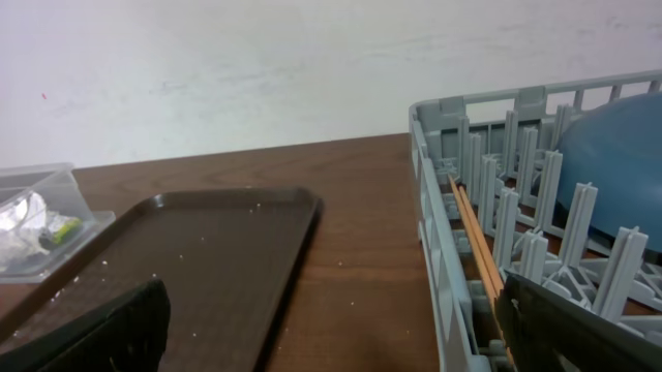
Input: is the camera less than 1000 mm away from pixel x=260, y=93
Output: yes
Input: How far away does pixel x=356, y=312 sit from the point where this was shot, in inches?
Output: Pixel x=356, y=312 sits about 11.6 in away.
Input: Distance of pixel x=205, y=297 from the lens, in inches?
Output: 13.4 in from the camera.
